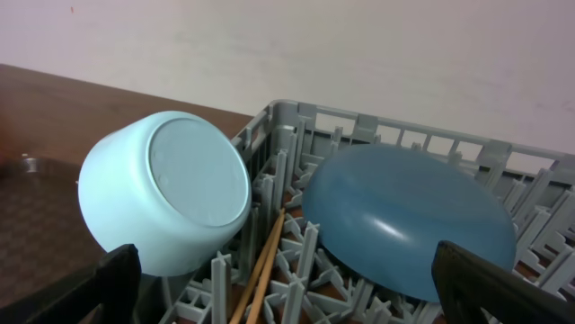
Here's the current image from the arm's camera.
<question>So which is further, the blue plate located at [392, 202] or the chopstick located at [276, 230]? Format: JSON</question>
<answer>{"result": "chopstick"}</answer>
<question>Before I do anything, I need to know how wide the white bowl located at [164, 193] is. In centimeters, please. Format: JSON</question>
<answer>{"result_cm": 11.0}</answer>
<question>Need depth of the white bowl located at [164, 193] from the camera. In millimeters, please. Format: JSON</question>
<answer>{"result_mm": 168}</answer>
